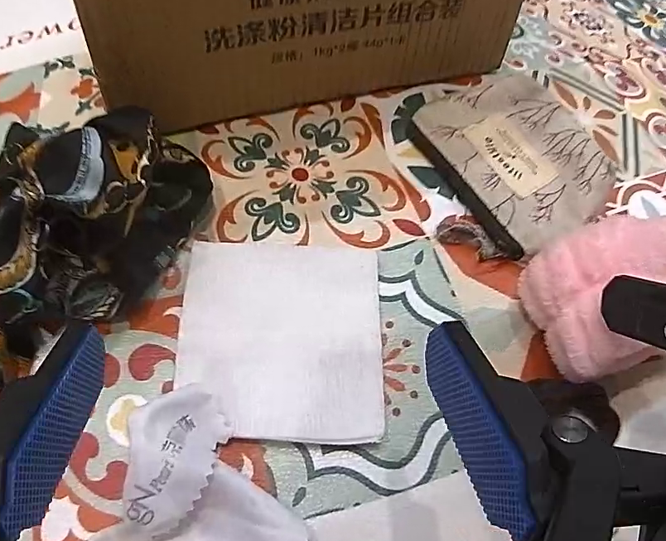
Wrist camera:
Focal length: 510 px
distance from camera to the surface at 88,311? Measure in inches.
7.2
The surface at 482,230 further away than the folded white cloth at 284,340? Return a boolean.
True
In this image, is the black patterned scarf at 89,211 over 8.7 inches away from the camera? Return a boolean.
False
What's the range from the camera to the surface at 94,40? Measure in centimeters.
18.1
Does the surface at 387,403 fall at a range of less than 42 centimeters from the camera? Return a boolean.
True
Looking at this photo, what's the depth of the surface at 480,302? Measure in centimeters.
21.2
